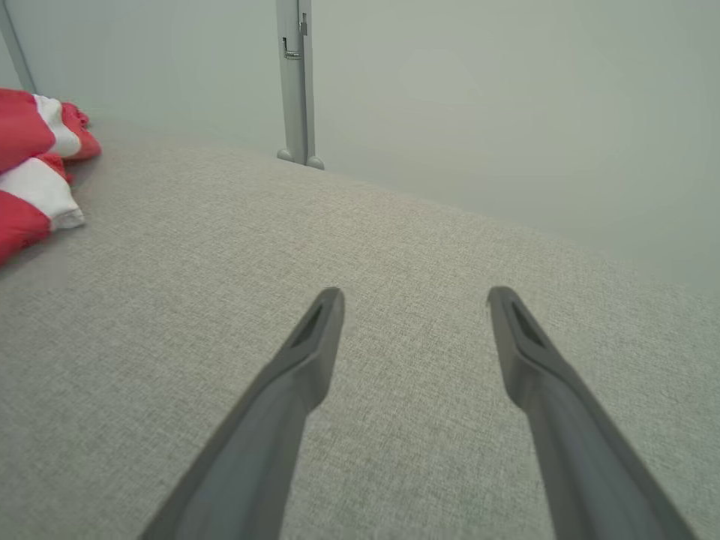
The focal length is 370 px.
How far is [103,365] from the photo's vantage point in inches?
7.28

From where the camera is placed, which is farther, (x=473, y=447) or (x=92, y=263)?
(x=92, y=263)

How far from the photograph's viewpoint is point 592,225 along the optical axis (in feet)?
1.807

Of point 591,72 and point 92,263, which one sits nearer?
point 92,263

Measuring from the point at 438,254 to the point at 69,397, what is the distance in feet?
0.718

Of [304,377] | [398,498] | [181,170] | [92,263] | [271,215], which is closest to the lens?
[304,377]

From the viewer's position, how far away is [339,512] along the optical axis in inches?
5.32

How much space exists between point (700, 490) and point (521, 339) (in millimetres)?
145

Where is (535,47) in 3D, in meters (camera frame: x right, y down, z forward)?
(0.240, -0.306, 0.478)

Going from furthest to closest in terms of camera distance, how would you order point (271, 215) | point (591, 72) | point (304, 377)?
point (591, 72), point (271, 215), point (304, 377)

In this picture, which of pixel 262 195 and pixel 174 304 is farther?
pixel 262 195

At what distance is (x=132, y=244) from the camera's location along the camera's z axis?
260mm

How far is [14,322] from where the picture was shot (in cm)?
20.8

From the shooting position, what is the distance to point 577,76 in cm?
46.7

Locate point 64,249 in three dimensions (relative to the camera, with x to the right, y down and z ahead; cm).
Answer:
(-19.0, -1.3, 25.6)

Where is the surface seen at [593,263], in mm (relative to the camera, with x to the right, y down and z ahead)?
(187, -5, 277)

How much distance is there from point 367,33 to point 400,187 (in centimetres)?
25.8

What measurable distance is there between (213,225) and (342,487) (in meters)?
0.208

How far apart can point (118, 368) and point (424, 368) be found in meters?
0.144

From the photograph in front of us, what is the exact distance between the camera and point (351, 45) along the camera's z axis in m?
0.615

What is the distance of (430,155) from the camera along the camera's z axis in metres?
0.637

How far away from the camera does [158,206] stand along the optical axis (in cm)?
30.3

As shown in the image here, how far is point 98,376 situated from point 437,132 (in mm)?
570
